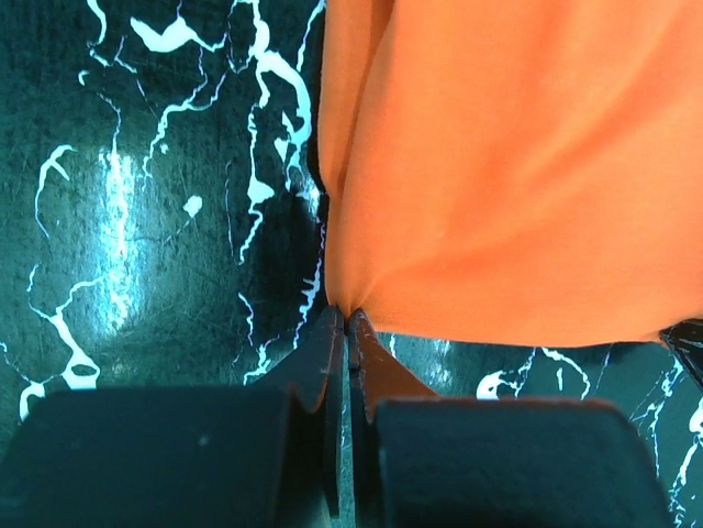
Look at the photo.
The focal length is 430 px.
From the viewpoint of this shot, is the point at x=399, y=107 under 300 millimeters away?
yes
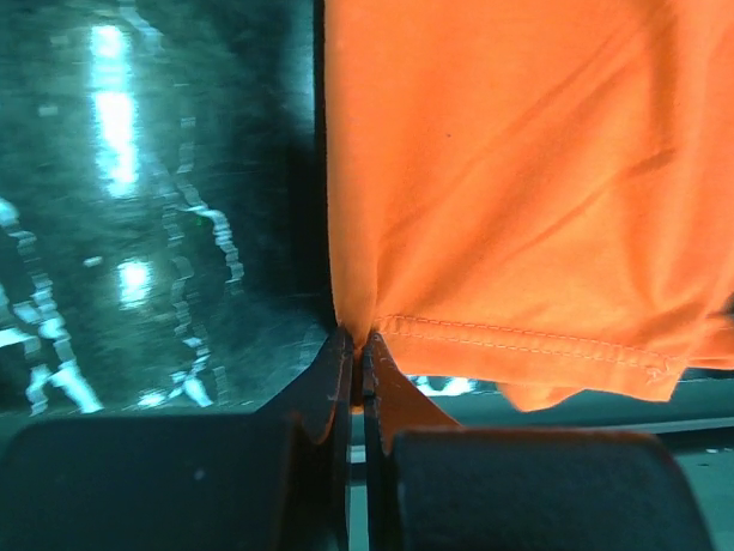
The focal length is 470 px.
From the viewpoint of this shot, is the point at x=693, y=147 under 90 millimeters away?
no
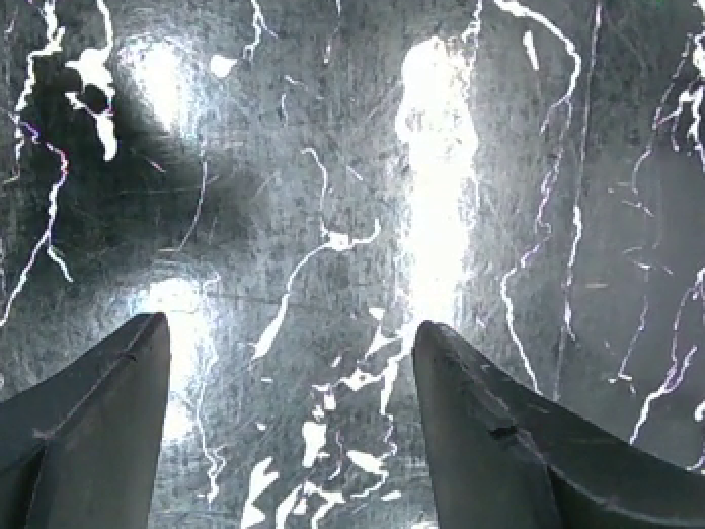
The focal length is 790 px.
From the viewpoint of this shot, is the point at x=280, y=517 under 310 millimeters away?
yes
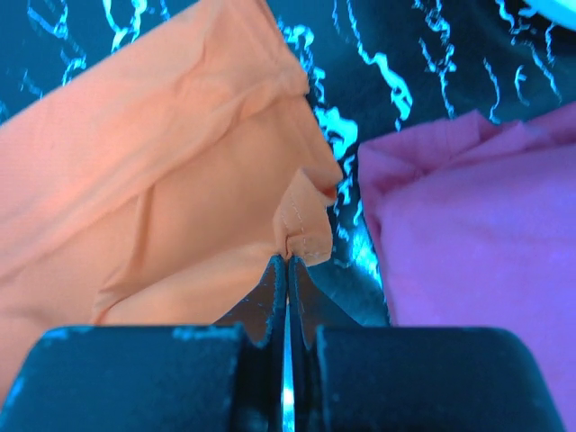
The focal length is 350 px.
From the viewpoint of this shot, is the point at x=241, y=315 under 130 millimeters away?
yes
